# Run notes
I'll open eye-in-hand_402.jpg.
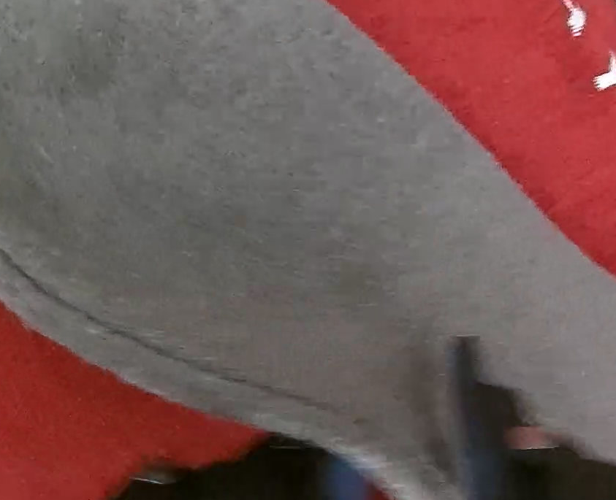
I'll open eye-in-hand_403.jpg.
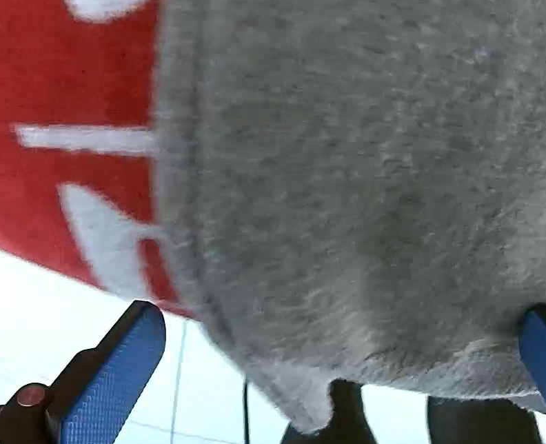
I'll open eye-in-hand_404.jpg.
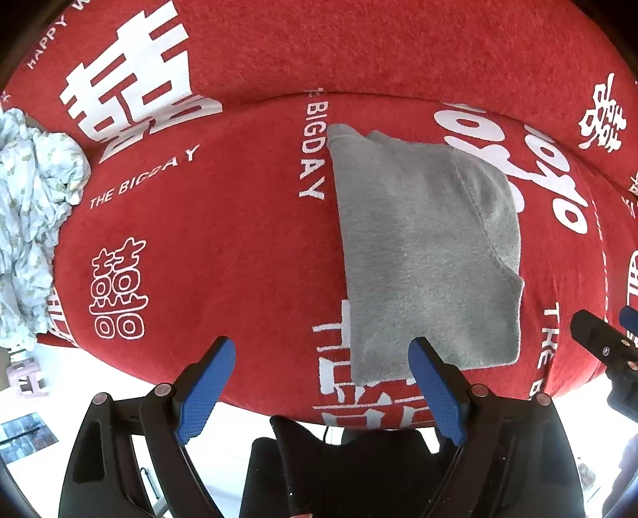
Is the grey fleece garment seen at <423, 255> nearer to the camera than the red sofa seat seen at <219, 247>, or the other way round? The grey fleece garment, by the look of it.
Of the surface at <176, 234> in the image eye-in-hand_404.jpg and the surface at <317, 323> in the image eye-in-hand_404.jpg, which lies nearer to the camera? The surface at <317, 323> in the image eye-in-hand_404.jpg, I think.
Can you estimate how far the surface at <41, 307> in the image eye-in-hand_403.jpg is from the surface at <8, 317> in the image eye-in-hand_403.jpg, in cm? That's roughly 12cm.
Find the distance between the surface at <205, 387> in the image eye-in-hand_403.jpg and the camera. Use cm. The surface at <205, 387> in the image eye-in-hand_403.jpg sits about 93cm away.
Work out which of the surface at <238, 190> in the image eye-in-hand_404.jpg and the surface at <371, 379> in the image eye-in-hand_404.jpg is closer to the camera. Closer: the surface at <371, 379> in the image eye-in-hand_404.jpg
